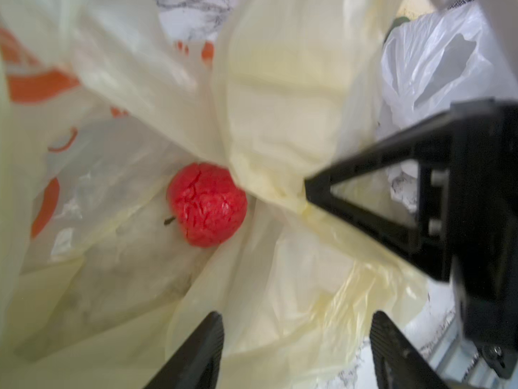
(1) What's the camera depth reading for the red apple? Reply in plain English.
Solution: Maybe 188mm.
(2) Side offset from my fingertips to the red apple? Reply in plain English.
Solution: 67mm to the left or so.
